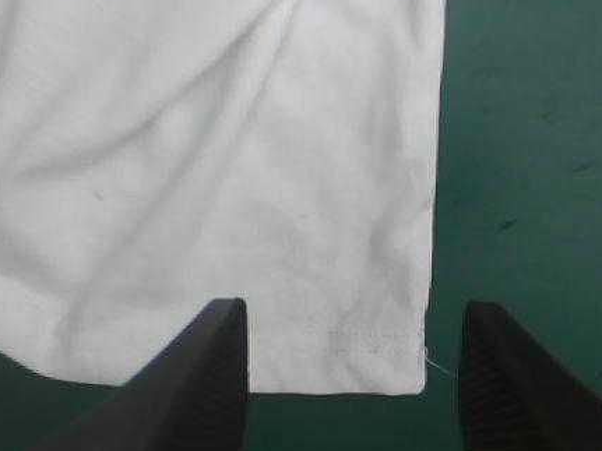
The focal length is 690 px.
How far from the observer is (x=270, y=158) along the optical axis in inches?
9.25

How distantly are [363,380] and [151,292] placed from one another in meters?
0.08

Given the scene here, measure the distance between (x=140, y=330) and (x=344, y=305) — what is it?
0.239ft

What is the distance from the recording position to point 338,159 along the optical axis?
23.2 centimetres

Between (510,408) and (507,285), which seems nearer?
(510,408)

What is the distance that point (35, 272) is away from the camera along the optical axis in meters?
0.25

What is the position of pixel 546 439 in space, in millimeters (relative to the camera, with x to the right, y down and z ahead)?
(28, 24, 79)

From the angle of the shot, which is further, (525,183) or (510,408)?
(525,183)

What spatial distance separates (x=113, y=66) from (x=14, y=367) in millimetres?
116

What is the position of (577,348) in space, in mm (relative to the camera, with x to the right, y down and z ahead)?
(97, 43, 241)

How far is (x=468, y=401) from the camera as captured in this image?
0.12m

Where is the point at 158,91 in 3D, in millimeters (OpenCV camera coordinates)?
(-47, -45, 230)

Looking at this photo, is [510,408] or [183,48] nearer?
[510,408]

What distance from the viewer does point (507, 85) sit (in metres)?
0.23

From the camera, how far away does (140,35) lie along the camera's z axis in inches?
9.05

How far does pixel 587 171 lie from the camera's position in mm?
228

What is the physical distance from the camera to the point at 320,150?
23.2 centimetres

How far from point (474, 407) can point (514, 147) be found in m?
0.14

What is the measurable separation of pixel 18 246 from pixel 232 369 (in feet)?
0.53

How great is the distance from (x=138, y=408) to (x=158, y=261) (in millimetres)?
162

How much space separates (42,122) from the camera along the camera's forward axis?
238 mm
